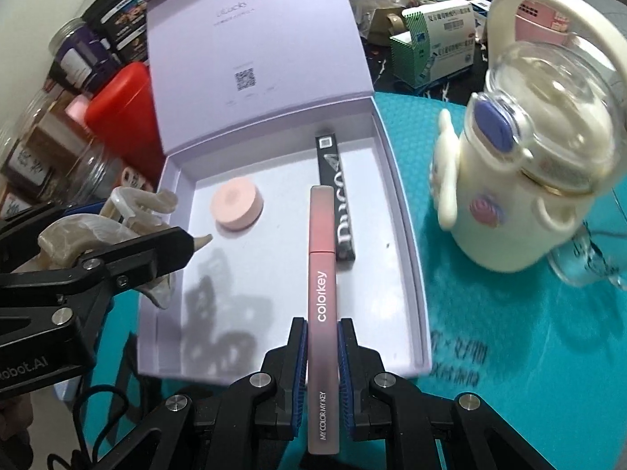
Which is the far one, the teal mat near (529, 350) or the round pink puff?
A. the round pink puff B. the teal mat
A
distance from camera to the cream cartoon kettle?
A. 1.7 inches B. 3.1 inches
B
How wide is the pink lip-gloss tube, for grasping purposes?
0.5 inches
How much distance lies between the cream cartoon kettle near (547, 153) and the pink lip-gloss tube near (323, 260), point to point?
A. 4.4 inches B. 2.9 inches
A
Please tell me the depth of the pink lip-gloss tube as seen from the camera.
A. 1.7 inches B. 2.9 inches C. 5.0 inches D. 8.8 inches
C
